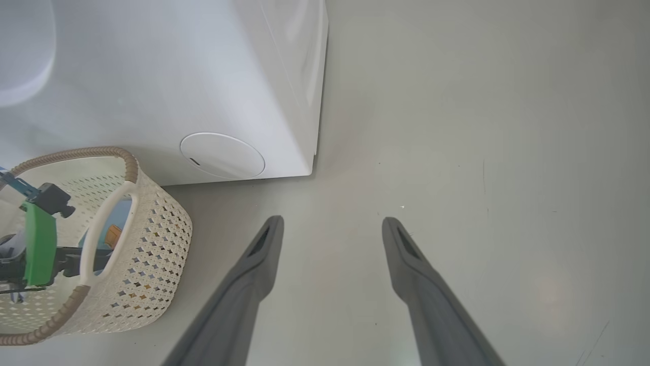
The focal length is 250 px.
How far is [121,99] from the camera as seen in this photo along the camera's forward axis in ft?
0.77

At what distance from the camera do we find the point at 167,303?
31.1 centimetres

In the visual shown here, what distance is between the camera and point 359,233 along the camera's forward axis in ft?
1.04

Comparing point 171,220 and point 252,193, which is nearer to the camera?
point 171,220

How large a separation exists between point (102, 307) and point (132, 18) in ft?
0.83

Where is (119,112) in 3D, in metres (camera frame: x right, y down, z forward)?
(-0.215, -0.072, 0.252)

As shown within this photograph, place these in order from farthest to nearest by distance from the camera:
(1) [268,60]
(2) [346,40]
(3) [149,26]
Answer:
(2) [346,40], (1) [268,60], (3) [149,26]

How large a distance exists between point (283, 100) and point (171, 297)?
29.1 cm

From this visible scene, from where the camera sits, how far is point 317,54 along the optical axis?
1.346ft

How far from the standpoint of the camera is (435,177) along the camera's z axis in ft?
1.09

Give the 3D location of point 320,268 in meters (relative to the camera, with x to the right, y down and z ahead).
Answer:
(-0.005, 0.107, 0.307)

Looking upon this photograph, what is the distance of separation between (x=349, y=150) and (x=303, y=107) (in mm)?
102

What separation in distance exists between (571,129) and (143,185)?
545 millimetres

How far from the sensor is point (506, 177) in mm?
309

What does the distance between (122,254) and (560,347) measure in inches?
17.02

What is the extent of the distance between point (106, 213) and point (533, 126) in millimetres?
515

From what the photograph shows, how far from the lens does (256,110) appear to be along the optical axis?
0.24 meters

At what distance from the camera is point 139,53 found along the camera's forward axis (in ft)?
0.63

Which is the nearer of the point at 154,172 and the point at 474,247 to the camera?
the point at 474,247

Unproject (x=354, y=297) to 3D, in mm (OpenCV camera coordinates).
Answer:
(34, 132, 282)

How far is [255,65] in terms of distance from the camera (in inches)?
7.87

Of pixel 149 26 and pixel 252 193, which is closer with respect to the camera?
pixel 149 26

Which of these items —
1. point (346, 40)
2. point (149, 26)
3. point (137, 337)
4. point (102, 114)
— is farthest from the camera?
point (346, 40)
